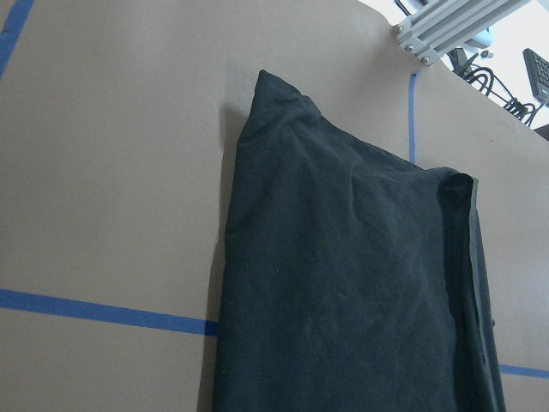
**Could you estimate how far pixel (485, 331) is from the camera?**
45.7cm

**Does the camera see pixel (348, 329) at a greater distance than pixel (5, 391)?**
Yes

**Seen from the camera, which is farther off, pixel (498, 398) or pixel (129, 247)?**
Pixel (498, 398)

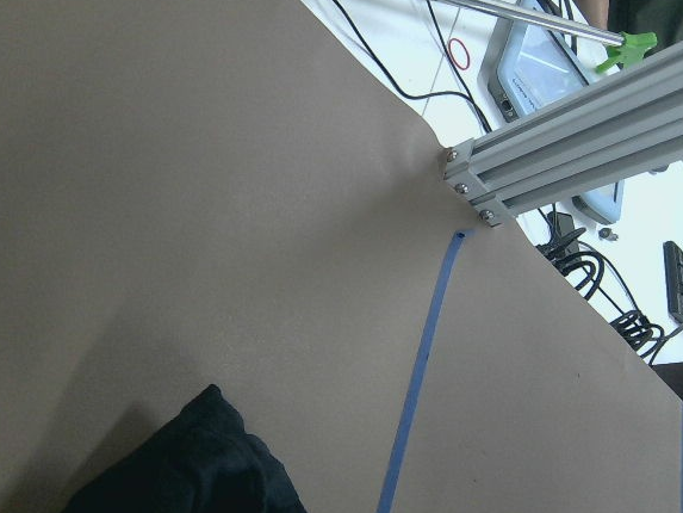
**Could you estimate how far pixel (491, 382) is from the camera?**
40.7cm

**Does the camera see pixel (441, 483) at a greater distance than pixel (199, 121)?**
Yes

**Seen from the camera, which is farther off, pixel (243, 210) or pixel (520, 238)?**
Pixel (520, 238)

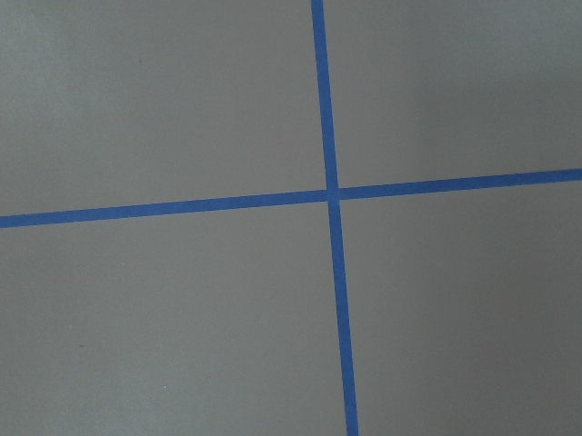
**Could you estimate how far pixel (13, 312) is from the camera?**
36.9cm

